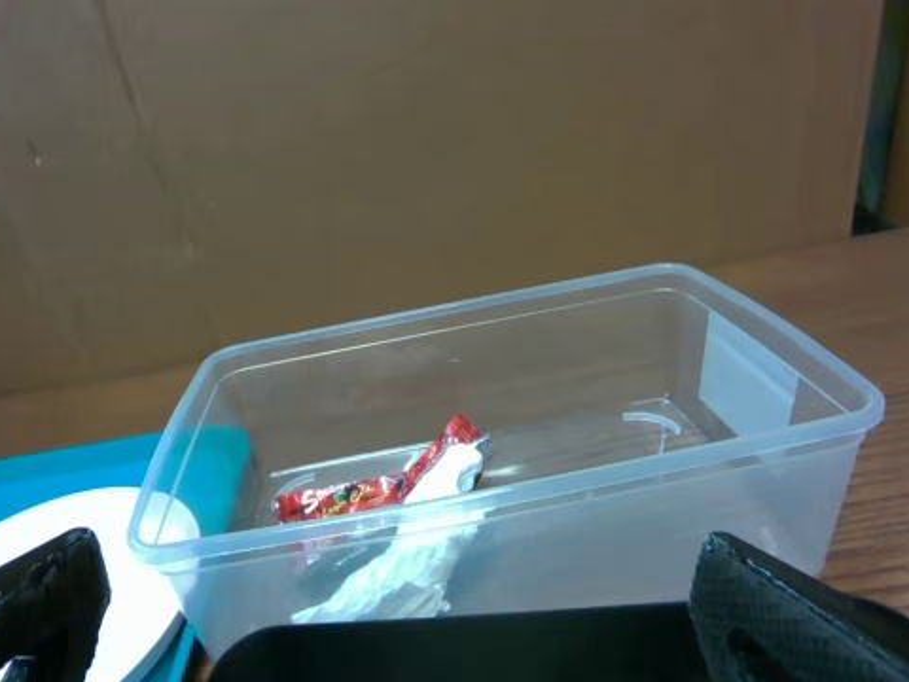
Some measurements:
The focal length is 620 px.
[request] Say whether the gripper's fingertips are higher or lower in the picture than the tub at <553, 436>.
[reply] Lower.
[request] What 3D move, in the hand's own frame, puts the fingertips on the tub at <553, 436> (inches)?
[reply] Right by 4.1 in, then down by 6.3 in, then forward by 10.9 in.
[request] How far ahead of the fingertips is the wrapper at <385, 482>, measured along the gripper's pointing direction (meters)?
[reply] 0.226 m.
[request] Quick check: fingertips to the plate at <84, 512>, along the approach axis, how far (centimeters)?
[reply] 24.0 cm.
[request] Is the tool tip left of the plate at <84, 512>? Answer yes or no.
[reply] No.
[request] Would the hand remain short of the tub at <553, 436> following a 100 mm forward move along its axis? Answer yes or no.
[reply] Yes.
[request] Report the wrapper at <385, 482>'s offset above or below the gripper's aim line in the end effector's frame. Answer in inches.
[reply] Down by 6.3 in.
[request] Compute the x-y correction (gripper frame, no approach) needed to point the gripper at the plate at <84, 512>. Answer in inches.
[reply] Left by 8.0 in, then down by 7.7 in.
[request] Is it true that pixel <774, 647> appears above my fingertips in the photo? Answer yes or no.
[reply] No.
